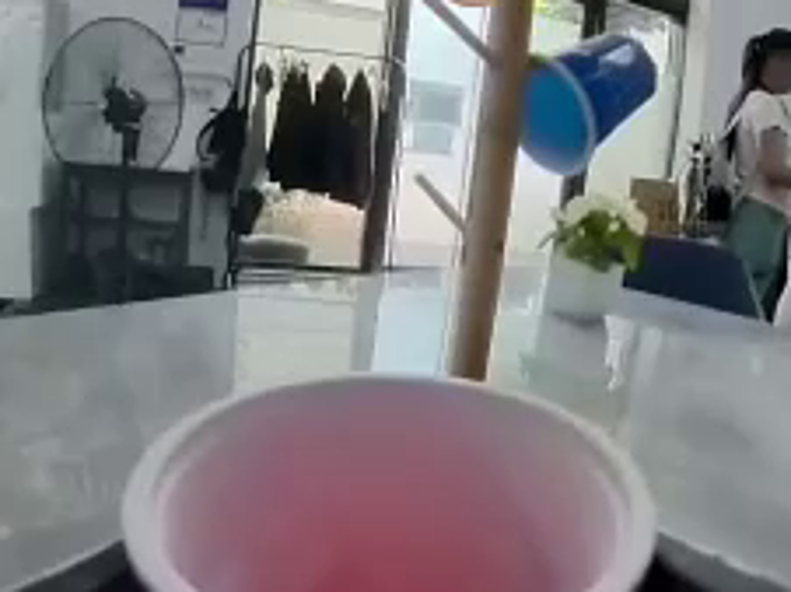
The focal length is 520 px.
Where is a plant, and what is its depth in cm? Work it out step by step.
Pixel: (596, 232)
Edge pixels: (555, 220), (643, 246)
Size in the image = √((643 - 555)² + (246 - 220)²) = 92 px
Actual size ≈ 10.7 cm
Depth = focal length · actual size / size in the image = 520 · 10.7 / 92 = 60.5 cm
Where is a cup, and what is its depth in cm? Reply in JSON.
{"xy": [582, 92], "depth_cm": 25.4}
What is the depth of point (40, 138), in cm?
241.5
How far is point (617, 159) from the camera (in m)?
4.134
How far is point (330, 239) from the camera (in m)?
3.810
